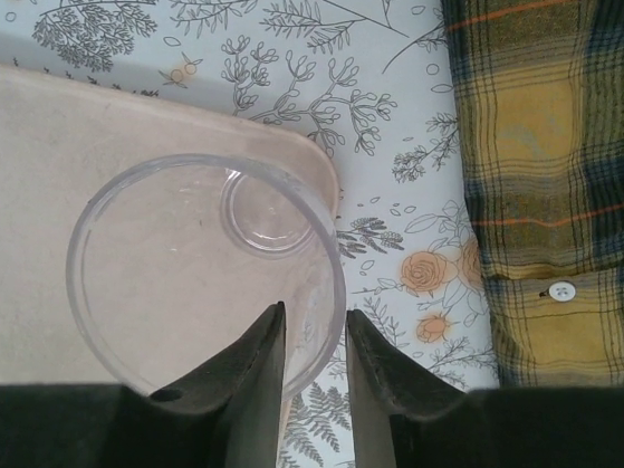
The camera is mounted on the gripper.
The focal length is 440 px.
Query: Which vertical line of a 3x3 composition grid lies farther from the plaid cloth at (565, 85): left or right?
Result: Left.
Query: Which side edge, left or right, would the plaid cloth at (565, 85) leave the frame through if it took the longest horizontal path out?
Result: Left.
